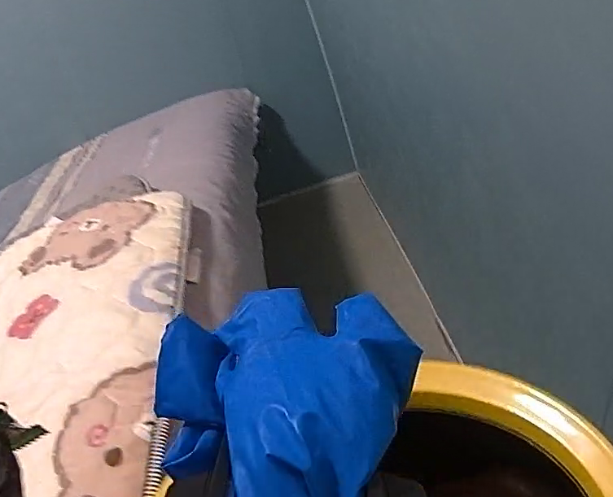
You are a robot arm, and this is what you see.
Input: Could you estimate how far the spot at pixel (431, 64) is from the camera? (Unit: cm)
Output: roughly 59.7 cm
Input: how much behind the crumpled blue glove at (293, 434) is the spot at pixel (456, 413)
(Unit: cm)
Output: roughly 17.7 cm
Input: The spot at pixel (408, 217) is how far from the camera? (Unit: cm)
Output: roughly 112.8 cm
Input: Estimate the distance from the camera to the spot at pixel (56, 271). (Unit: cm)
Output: roughly 62.8 cm
